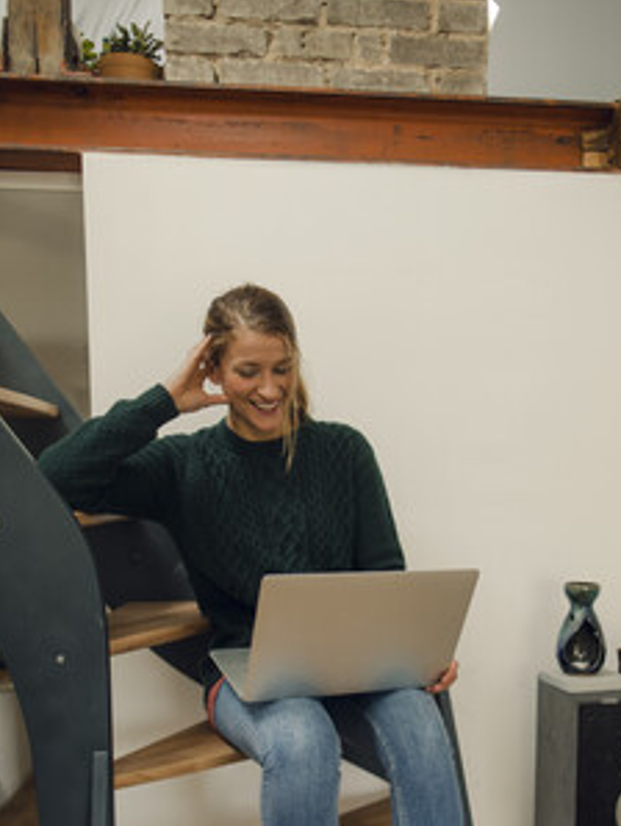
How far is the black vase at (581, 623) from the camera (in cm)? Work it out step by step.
Endpoints: (581, 580), (581, 676)
Actual size ≈ 22.7 cm
Size in the image = 676 − 580 = 96 px
Focal length ≈ 750 px
Depth = focal length × actual size ÷ size in the image = 750 × 22.7 ÷ 96 = 177.3 cm
